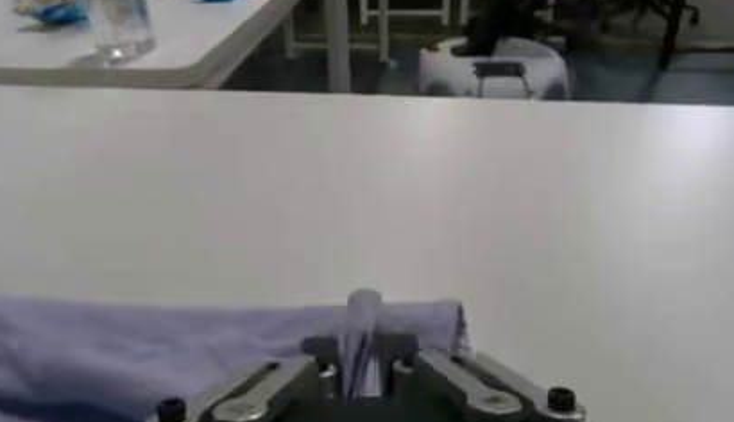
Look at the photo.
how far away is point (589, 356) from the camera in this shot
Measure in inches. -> About 11.2 in.
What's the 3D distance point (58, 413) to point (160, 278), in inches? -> Close to 4.0 in.
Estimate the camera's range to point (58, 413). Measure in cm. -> It's about 26.4 cm away.
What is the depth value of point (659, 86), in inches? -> The depth is 107.0 in.
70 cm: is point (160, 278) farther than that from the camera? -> Nope.
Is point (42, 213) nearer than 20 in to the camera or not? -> Yep.
